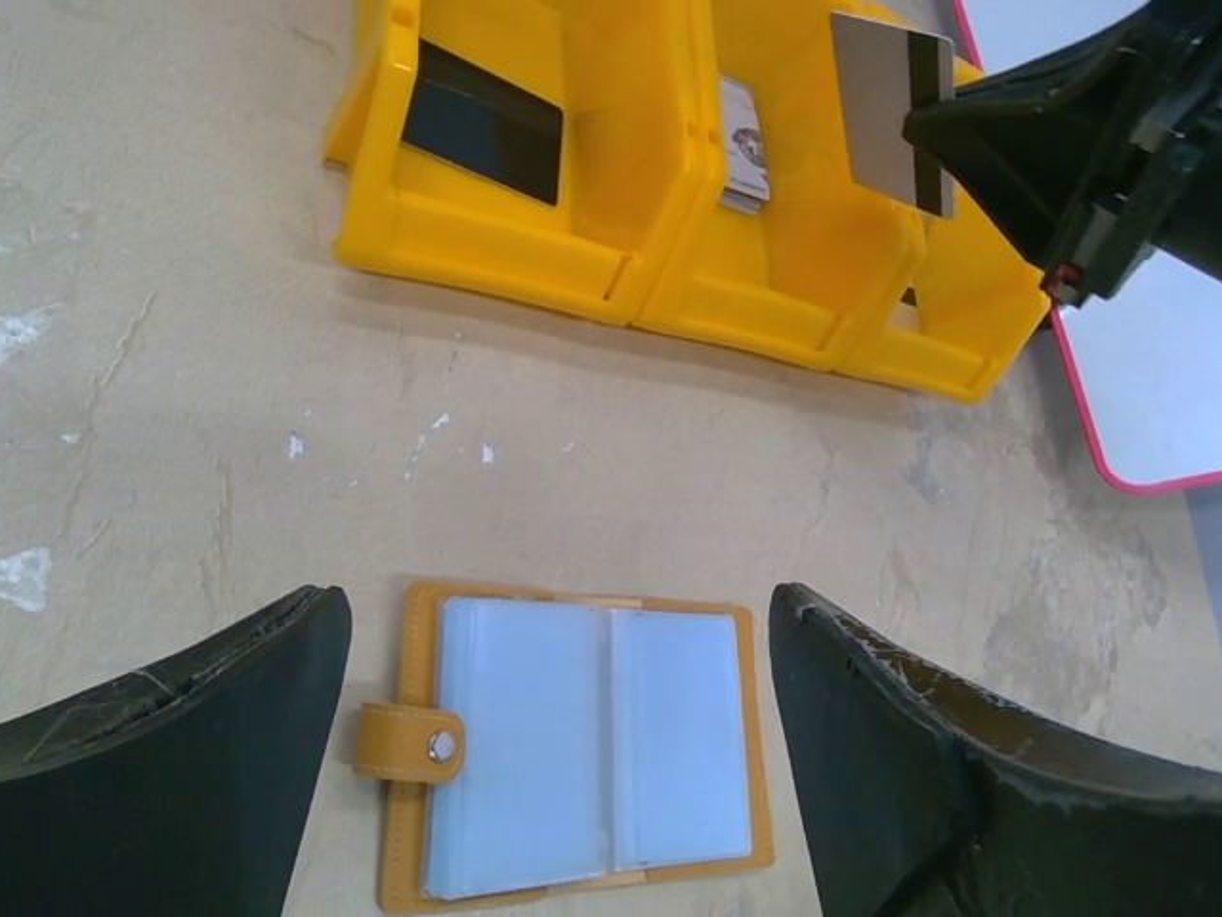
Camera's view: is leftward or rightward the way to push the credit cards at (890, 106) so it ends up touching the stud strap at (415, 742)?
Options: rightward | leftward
leftward
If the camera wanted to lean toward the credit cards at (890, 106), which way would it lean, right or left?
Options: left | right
right
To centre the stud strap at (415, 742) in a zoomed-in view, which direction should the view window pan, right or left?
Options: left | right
left
